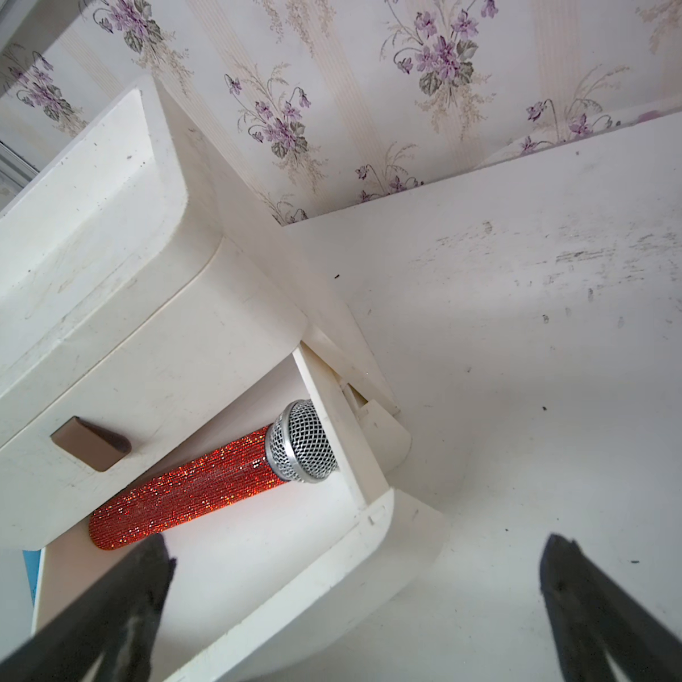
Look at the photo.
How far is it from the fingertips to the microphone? I'd put it at 151 millimetres.
